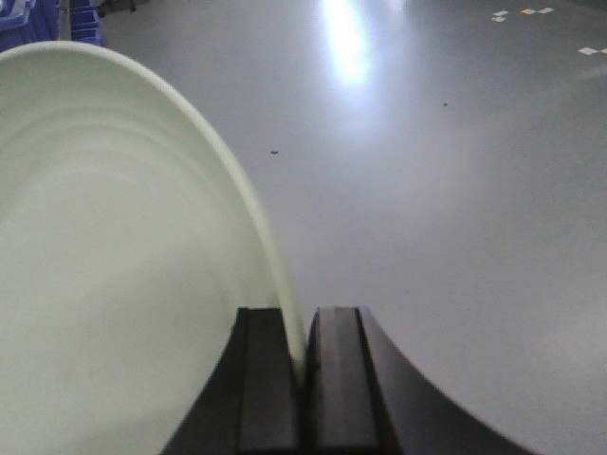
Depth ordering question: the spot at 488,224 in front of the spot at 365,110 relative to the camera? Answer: yes
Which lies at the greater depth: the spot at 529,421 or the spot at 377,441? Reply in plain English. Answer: The spot at 529,421, by depth.
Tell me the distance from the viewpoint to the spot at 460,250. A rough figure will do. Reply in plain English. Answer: About 135 centimeters.
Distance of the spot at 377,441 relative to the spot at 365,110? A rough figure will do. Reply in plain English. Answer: About 208 centimeters, straight-line.
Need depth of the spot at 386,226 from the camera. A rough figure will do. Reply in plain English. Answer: Estimated at 150 centimeters.
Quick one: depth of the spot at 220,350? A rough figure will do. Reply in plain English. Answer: 14 centimeters.
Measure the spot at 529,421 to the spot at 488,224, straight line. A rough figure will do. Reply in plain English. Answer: Just about 59 centimeters.
